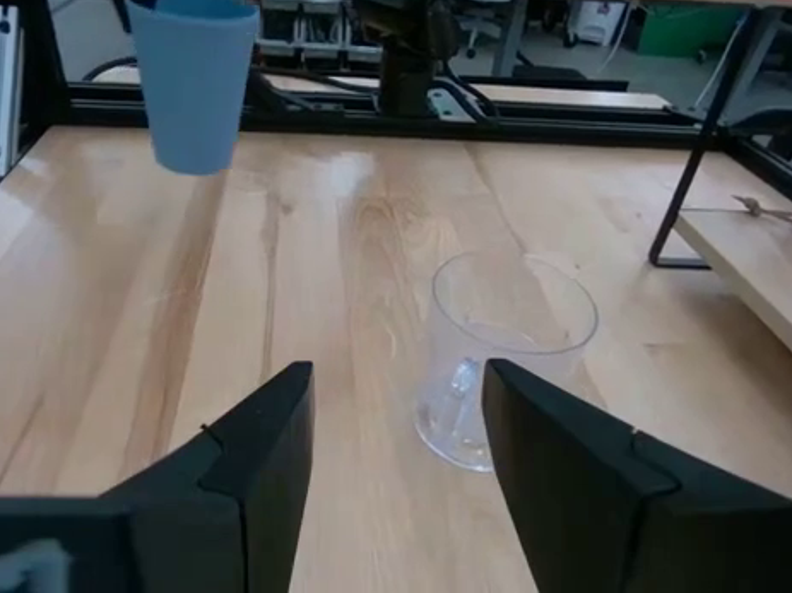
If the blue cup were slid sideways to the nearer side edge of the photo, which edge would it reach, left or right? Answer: left
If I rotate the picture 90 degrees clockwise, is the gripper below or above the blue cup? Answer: below
